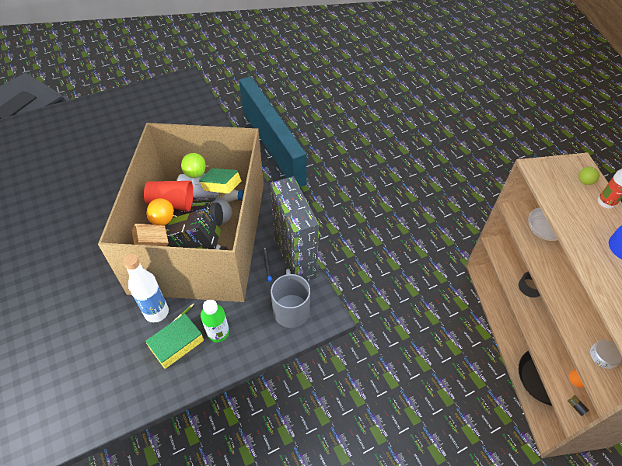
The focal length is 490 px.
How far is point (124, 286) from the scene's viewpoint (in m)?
1.223

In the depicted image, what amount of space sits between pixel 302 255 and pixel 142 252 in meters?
0.364

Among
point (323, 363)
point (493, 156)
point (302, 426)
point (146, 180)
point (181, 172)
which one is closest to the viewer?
point (146, 180)

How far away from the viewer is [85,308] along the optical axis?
4.032 feet

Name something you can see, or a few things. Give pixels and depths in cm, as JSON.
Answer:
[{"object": "block", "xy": [149, 234], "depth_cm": 114.1}, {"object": "box", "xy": [295, 228], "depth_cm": 110.0}, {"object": "cup", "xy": [170, 193], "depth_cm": 122.4}, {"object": "bottle", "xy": [214, 321], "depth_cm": 110.4}]

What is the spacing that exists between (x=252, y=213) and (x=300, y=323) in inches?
12.29

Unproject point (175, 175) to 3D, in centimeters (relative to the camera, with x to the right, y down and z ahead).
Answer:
(-40.3, -17.2, 146.9)

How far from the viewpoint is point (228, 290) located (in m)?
1.204

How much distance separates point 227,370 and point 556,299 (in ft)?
3.816

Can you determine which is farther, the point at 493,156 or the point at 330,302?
the point at 493,156

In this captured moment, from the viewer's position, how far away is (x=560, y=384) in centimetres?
173.3

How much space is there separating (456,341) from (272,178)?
123.9 cm

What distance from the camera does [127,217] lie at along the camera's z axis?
1215 mm

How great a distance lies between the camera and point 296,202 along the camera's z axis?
1.147 m

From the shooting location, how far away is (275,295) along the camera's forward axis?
120.9cm

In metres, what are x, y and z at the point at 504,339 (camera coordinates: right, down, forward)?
(0.815, 0.449, 2.077)

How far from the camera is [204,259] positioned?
1.100 metres

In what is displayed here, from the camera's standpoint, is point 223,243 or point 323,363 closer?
point 223,243
